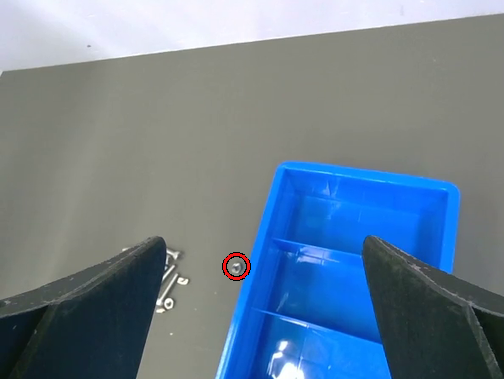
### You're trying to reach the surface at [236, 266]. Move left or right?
Left

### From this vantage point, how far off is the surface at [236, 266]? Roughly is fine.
0.46 m

